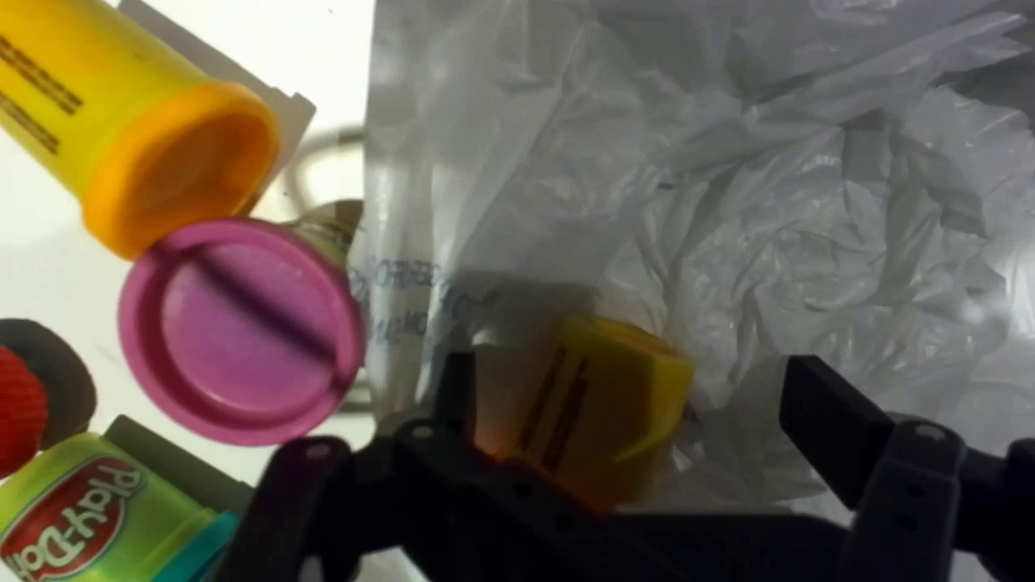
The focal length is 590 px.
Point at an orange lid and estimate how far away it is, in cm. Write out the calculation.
Location: (184, 166)
Edges: (90, 230), (269, 110)
Apparent size = sqrt((269 - 90)^2 + (230 - 110)^2) = 216 px
Actual size ≈ 4.8 cm
Depth = focal length * actual size / apparent size = 590 * 4.8 / 216 = 13.1 cm
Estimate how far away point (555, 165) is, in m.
0.150
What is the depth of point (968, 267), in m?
0.163
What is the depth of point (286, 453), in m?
0.107
